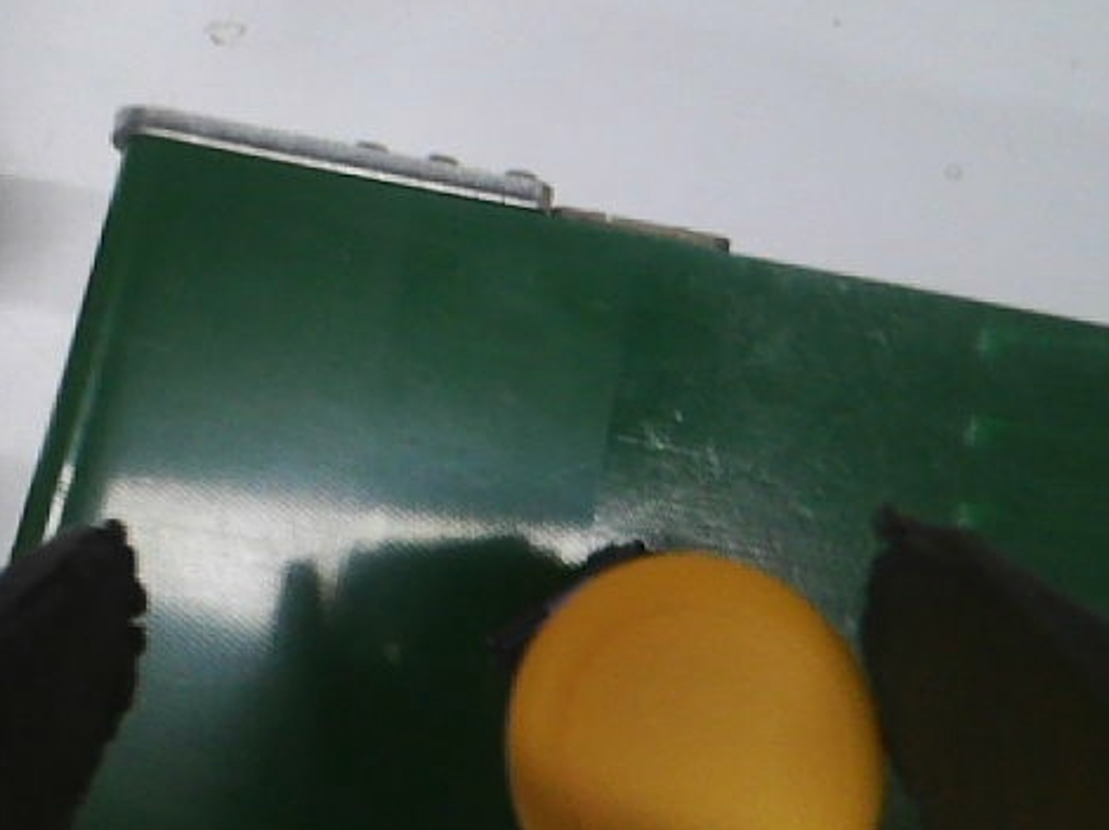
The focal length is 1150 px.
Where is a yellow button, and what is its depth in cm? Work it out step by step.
Pixel: (697, 748)
Edge pixels: (508, 754), (881, 754)
Size in the image = 881 - 508 = 373 px
Actual size ≈ 3.6 cm
Depth = focal length × actual size / size in the image = 1150 × 3.6 / 373 = 11.1 cm
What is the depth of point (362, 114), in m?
0.28
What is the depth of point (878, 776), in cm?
11.4
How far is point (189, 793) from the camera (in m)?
0.19
